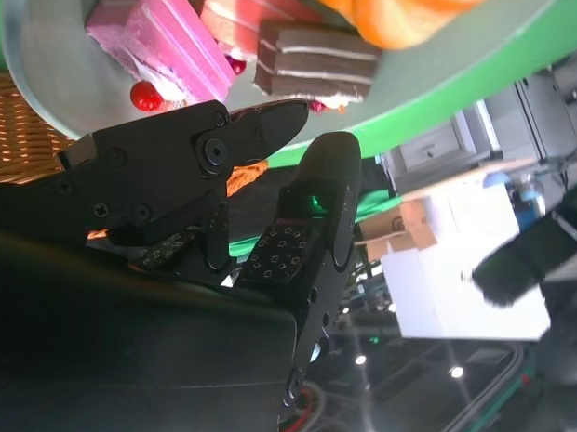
What's the z-distance of point 517,347 from the camera? A rough figure will do.
4.6 m

Under 0.3 m from the camera, the pink cake near 153,45? (yes/no)
Yes

Between point 483,383 and point 533,96, which is at greater depth?
Point 483,383

Estimate the real-world distance between the pink cake near 153,45 and point 546,171. A rough figure will do.
2.9 m

For the log: distance between point 507,111 and point 447,95? A rough figure will do.
2.1 m

depth of point 546,171
A rough figure will do.
2.4 m

